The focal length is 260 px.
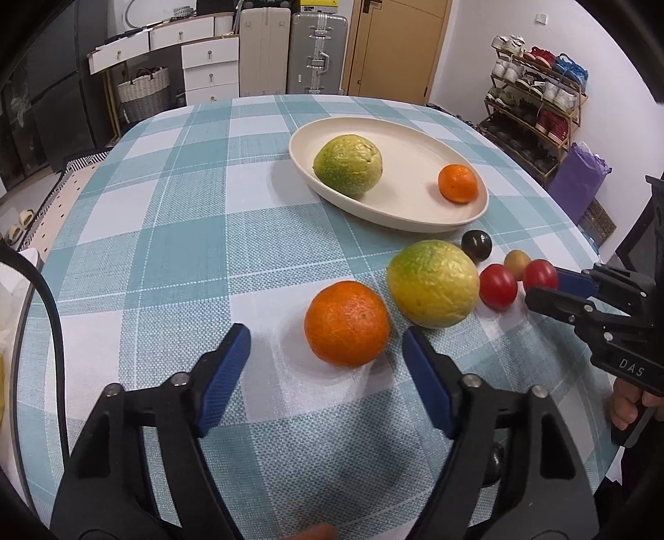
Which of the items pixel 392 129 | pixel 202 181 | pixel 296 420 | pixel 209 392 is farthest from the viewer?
pixel 392 129

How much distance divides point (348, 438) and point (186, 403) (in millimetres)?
76

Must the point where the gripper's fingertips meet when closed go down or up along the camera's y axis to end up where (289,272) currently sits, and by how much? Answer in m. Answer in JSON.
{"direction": "up", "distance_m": 0.027}

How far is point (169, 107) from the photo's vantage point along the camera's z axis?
1.185 m

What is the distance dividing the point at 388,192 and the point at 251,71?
1.502 meters

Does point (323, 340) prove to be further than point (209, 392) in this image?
Yes

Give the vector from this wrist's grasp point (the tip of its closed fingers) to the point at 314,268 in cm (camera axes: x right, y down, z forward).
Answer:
(-0.6, -3.0, 2.9)

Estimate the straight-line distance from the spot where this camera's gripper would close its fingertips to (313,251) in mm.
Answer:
55

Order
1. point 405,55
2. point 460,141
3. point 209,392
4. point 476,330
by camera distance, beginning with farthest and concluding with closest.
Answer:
point 405,55 → point 460,141 → point 476,330 → point 209,392

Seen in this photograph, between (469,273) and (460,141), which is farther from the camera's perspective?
(460,141)

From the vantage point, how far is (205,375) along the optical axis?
0.237 ft

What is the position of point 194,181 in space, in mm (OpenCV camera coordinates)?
(-121, -73, 208)

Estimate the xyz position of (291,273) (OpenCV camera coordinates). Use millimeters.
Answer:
(-20, 8, 155)

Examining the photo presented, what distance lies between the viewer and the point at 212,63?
40.74 inches

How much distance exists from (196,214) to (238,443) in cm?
16.2

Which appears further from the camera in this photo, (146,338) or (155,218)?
(155,218)

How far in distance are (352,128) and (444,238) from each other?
0.578ft

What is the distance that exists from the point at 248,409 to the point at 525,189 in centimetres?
44.0

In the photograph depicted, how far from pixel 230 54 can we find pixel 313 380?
162.4 centimetres

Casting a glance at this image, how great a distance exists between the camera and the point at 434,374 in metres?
0.076

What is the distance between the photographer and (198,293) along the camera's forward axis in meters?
0.138

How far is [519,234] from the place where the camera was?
21.5 cm

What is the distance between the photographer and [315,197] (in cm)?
20.5

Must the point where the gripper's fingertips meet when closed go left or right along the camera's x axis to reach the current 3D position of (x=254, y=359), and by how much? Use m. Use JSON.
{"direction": "left", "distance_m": 0.035}

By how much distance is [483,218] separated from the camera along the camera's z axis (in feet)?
0.724

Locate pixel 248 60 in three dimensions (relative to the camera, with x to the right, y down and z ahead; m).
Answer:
(-0.445, -1.158, 1.100)

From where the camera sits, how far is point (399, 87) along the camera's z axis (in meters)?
1.901
